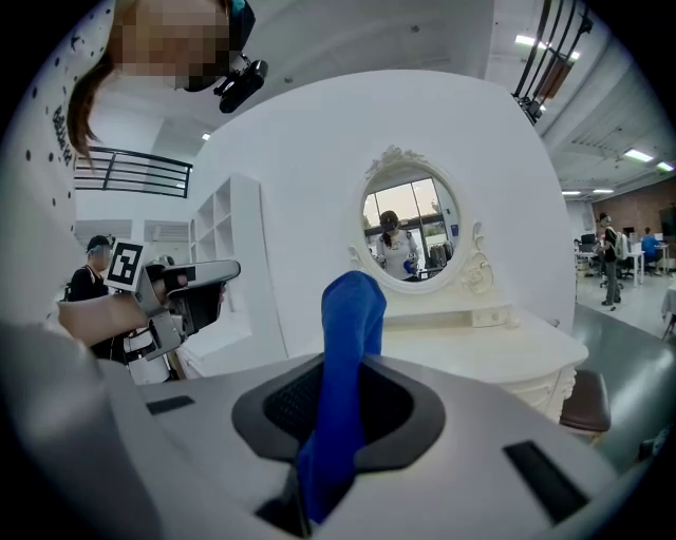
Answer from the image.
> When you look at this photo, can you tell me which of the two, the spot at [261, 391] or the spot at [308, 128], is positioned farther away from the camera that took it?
The spot at [308, 128] sits farther back.
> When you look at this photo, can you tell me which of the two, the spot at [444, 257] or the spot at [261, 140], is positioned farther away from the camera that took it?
The spot at [261, 140] sits farther back.
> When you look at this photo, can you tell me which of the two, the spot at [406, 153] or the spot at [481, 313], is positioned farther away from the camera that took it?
The spot at [406, 153] sits farther back.
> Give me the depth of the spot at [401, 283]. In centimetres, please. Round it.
70 cm or so.
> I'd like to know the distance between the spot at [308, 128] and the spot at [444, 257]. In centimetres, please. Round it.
My estimate is 118 cm.
